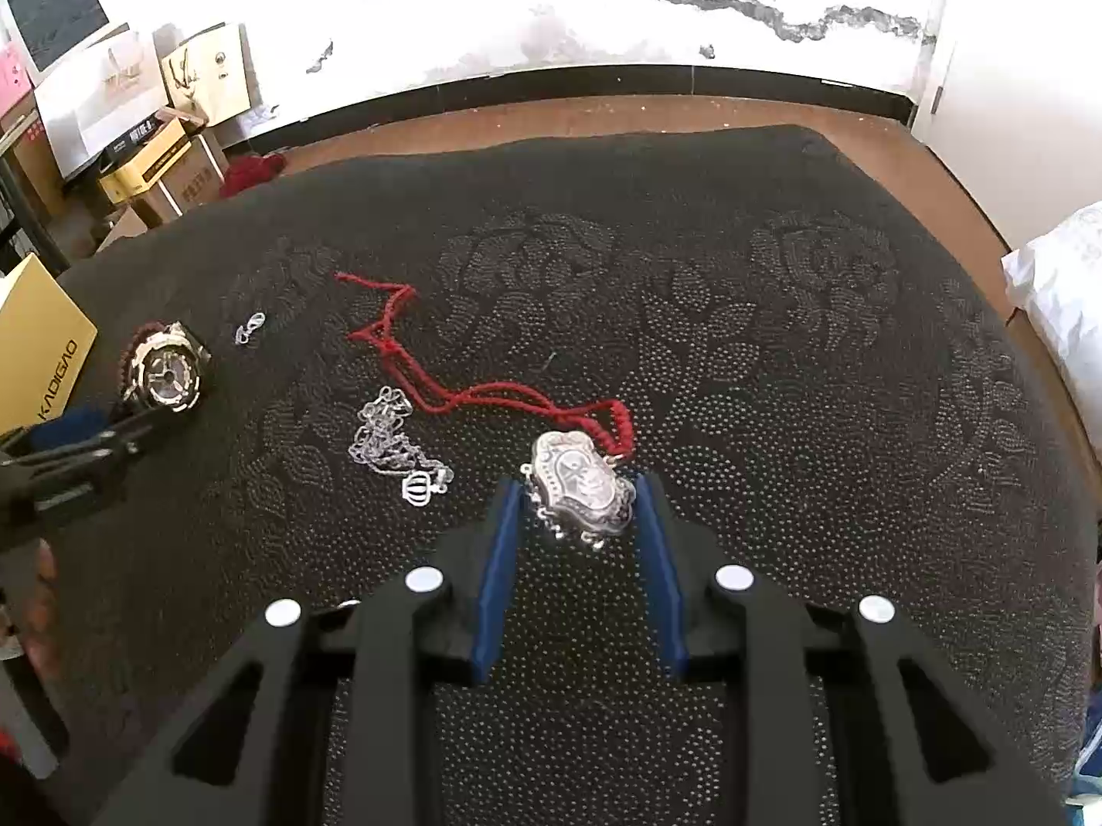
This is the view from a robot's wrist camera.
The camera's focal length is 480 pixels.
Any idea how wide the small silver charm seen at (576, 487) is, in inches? 1.2 inches
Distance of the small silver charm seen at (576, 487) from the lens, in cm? 11.4 centimetres
